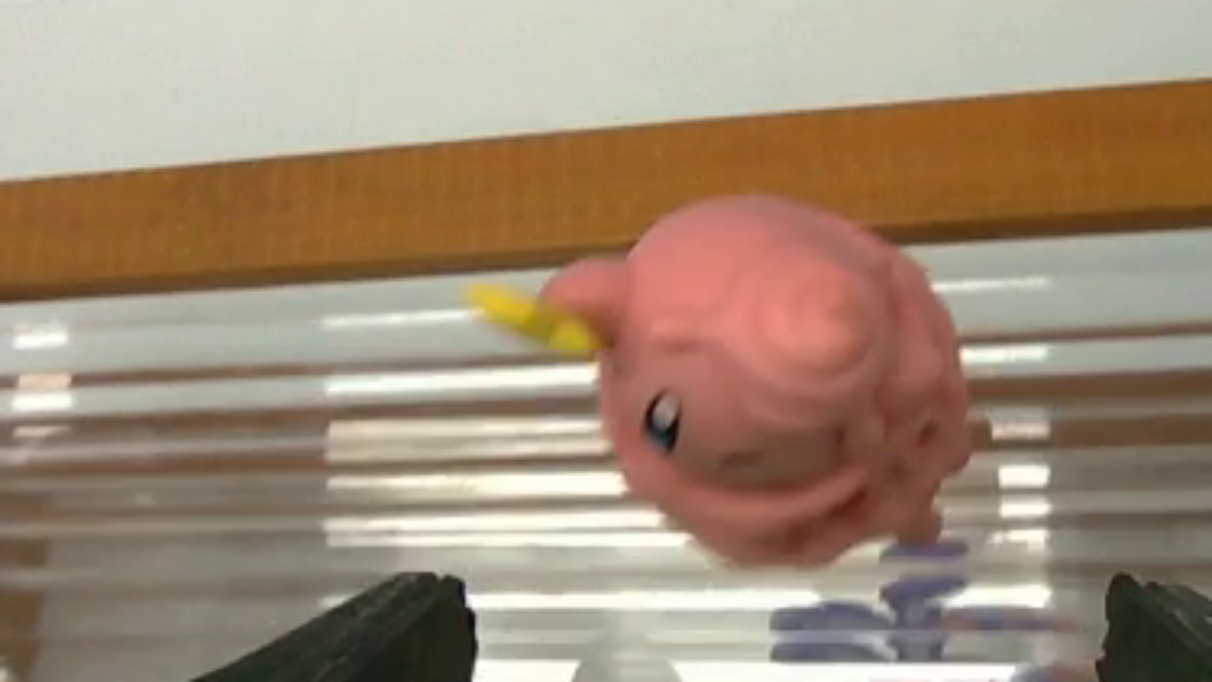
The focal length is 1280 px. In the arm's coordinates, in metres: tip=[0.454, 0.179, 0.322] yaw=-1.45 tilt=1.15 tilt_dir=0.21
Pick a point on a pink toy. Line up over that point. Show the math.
Pink toy: at (783, 389)
Going straight down, the gripper lands at: (763, 531)
Offset right in the image ≈ 0.010 m
Offset up in the image ≈ 0.006 m
Image right, in the arm's axes = (cos(yaw), sin(yaw)) = (cos(-1.45), sin(-1.45)) = (0.121, -0.993)
Image up, in the arm's axes = (-sin(yaw), cos(yaw)) = (0.993, 0.121)
Move = offset right × image right + offset up × image up = 0.010 × (0.121, -0.993) + 0.006 × (0.993, 0.121) = (0.007, -0.009) m
New position = tip + move = (0.454, 0.179) + (0.007, -0.009) = (0.461, 0.170) m
Distance to move = √(0.007² + (-0.009)²) = 0.011 m
Lined up to begin with (within 0.02 m)? 0.011 < 0.02, so yes
